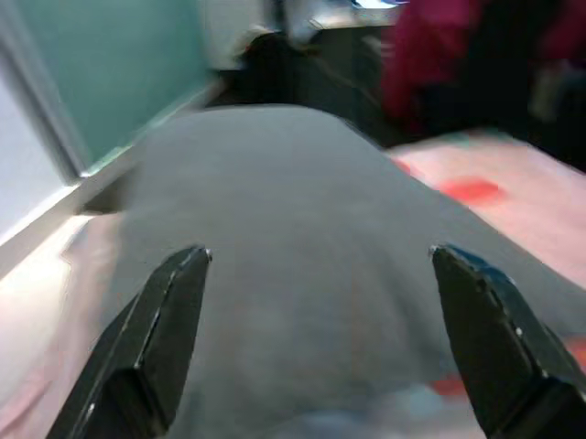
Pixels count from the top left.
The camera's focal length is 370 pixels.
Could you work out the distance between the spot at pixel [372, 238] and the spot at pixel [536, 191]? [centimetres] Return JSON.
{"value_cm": 23.2}
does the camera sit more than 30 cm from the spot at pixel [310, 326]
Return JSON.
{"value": false}
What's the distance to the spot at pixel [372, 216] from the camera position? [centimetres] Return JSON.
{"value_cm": 21.6}
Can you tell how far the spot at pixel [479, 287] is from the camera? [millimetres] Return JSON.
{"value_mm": 85}
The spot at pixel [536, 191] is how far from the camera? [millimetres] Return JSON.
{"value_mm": 344}
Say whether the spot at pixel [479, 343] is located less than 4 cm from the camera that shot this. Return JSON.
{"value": false}
